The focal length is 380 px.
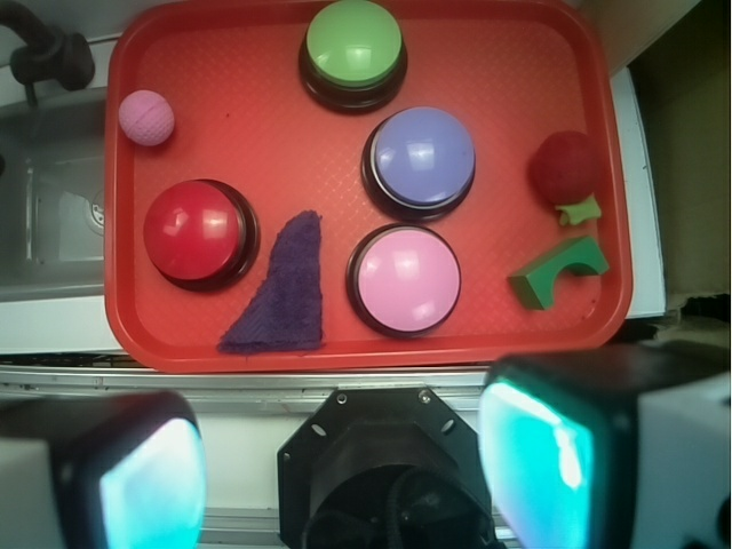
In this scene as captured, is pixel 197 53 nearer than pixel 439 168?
No

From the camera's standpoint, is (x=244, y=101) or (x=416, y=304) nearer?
(x=416, y=304)

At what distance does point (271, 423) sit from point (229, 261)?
12.7 cm

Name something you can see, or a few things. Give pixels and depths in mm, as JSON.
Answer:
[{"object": "small dark-green block", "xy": [557, 270], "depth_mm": 269}, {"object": "red tray", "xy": [230, 80], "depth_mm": 304}, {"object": "green button", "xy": [355, 44], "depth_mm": 273}]

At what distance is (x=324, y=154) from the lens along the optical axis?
0.300m

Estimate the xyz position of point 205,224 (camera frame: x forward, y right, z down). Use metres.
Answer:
(0.261, -0.099, -0.038)

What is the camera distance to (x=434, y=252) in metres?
0.264

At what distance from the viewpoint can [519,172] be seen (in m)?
0.300

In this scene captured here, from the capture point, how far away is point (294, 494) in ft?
0.844

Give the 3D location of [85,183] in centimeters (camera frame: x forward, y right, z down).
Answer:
(29.8, -21.7, -8.0)

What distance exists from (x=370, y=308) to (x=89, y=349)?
0.226 metres

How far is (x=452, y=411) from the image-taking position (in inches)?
10.38

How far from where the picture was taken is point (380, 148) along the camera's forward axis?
266 millimetres

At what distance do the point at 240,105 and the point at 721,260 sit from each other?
1.297ft

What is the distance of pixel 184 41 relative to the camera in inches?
12.02

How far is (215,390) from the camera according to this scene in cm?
28.6
